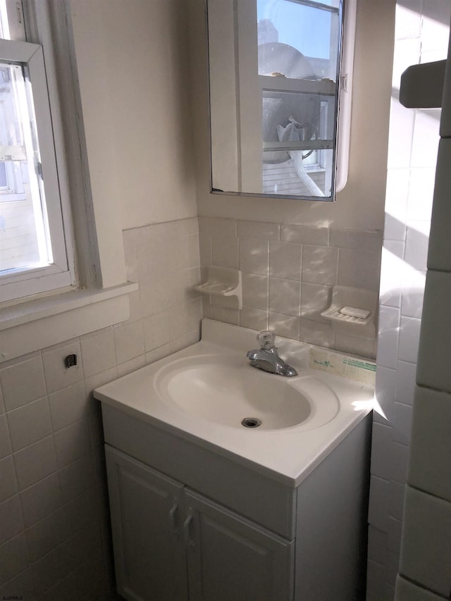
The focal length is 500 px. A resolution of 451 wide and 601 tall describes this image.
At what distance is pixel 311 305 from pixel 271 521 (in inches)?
25.0

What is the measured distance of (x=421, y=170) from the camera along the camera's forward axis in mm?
1148

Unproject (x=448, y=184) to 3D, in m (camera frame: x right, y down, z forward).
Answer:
(0.22, -0.12, 0.50)

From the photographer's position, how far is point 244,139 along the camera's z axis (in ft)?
4.90

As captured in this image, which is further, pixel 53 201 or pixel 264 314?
pixel 264 314

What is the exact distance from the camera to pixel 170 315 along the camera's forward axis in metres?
1.69

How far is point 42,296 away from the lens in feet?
4.48

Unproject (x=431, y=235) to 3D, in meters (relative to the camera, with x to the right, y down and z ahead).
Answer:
(0.22, -0.07, 0.53)

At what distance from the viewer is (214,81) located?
1.49 metres

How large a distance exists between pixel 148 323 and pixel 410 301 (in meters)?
0.80

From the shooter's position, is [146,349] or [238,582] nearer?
[238,582]

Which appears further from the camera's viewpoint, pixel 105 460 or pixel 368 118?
pixel 105 460

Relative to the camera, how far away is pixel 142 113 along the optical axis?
4.84ft

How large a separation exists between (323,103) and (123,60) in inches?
22.4

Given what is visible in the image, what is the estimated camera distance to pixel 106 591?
1.66 metres

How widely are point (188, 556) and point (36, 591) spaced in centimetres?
46

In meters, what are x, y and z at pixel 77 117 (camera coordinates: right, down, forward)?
(-0.39, -0.48, 1.32)

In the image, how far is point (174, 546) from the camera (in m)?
1.43

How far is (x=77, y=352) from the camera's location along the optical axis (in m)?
1.42

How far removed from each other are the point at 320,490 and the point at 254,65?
1.15m

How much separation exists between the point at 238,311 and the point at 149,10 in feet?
3.10
